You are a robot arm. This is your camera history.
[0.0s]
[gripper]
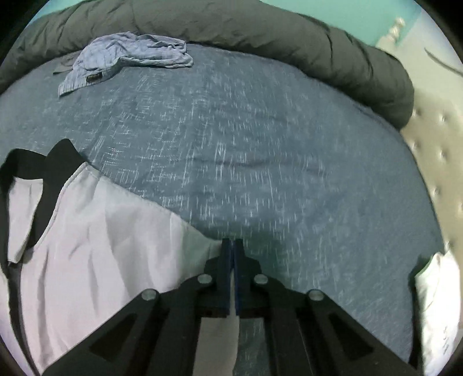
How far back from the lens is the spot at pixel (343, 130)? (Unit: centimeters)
26.1 centimetres.
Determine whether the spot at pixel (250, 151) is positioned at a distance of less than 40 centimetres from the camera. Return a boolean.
true
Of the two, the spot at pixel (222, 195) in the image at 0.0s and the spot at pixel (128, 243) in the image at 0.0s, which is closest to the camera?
I'd say the spot at pixel (128, 243) in the image at 0.0s.
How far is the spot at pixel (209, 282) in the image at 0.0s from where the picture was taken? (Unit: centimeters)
I'd say 7.6 centimetres.
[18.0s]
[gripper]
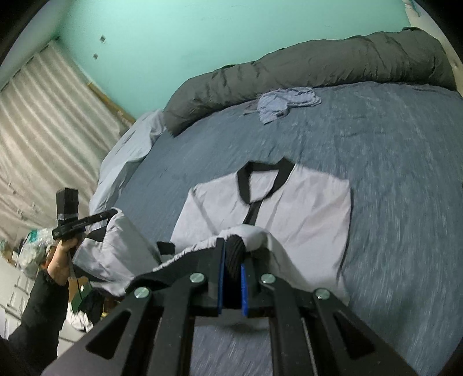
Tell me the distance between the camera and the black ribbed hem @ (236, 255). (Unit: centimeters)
Approximately 10.2 centimetres.
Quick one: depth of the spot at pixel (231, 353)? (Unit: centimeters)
The depth is 26.9 centimetres.
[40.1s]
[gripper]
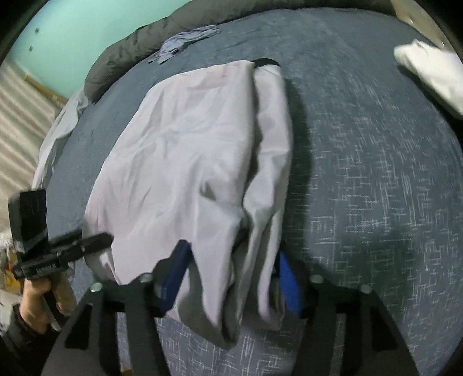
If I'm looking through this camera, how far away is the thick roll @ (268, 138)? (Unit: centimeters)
The camera is 13.5 centimetres from the thick roll @ (268, 138).
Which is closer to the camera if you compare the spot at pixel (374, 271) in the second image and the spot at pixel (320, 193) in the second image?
The spot at pixel (374, 271) in the second image is the nearer one.
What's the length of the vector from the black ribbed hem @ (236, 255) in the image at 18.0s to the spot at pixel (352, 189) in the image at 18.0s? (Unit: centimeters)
Close to 35.1 centimetres.
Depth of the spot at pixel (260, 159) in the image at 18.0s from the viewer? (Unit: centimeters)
The spot at pixel (260, 159) in the image at 18.0s sits about 53.9 centimetres away.
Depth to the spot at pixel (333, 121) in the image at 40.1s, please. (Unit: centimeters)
Roughly 16.3 centimetres.
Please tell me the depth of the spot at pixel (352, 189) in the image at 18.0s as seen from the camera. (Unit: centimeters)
That's 32.8 centimetres.
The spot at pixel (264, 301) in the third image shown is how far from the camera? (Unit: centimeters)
That's 9.2 centimetres.
